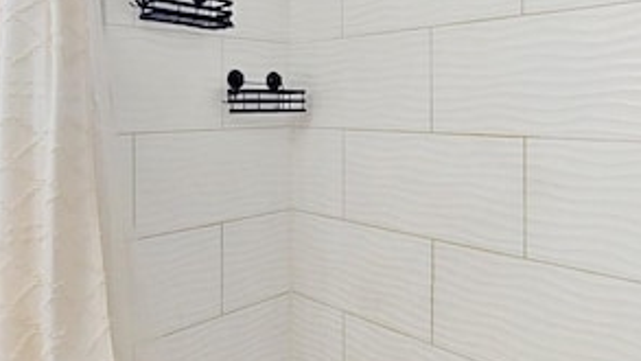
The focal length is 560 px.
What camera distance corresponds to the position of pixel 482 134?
128 centimetres

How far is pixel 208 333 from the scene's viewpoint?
62.7 inches

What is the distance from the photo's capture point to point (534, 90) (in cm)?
117

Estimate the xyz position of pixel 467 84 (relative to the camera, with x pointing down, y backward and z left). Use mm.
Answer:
(-228, -1281, -338)

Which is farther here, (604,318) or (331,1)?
(331,1)

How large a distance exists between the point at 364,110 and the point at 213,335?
74cm

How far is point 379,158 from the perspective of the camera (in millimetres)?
1494

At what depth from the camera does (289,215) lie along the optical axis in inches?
69.4

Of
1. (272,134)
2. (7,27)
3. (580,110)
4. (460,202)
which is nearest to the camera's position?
(7,27)

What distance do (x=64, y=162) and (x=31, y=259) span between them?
6.8 inches

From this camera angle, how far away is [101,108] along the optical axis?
3.28 feet

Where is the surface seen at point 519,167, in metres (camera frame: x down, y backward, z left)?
(-0.04, -1.22, -0.43)

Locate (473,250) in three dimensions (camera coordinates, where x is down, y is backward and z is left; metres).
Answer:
(0.15, -1.33, -0.35)

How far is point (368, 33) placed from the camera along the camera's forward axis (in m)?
1.47

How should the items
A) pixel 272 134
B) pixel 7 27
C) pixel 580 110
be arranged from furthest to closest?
pixel 272 134 → pixel 580 110 → pixel 7 27

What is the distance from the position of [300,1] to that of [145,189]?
714 mm

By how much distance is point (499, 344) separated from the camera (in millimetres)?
1315

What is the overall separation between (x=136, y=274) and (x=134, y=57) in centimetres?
54

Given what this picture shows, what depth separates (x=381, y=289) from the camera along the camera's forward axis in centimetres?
155

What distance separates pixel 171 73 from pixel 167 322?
0.64m

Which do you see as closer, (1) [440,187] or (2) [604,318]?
(2) [604,318]

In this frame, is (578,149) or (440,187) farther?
(440,187)

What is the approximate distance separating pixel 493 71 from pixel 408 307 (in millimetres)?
637
